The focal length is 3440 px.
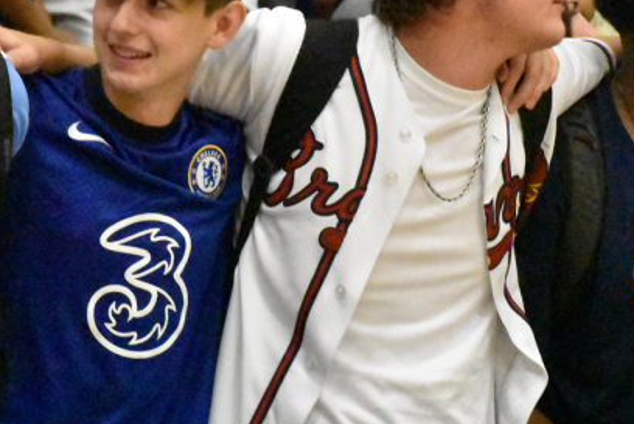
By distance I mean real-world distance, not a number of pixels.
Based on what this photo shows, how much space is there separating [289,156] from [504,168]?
40 cm

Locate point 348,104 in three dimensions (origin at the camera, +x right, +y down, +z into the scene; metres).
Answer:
(0.05, -0.18, 5.78)

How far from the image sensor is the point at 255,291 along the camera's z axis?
5.71m

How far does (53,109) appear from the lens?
573cm

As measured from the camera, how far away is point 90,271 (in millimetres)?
5497

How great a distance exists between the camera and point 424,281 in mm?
5825

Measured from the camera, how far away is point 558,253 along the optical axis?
611 centimetres

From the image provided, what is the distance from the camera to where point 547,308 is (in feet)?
20.1

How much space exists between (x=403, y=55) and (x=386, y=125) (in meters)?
0.23

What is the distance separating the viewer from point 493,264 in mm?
5907

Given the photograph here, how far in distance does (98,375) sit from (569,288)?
3.37 feet

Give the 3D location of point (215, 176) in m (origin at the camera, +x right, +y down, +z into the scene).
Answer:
(-0.17, -0.06, 5.73)

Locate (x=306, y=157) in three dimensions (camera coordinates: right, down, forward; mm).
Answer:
(-17, -90, 5721)

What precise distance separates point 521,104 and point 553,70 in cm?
14

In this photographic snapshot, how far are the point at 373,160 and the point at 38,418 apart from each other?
712 millimetres

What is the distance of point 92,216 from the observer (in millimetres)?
5508

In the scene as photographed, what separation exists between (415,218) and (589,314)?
52 centimetres

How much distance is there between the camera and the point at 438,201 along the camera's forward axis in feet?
19.1
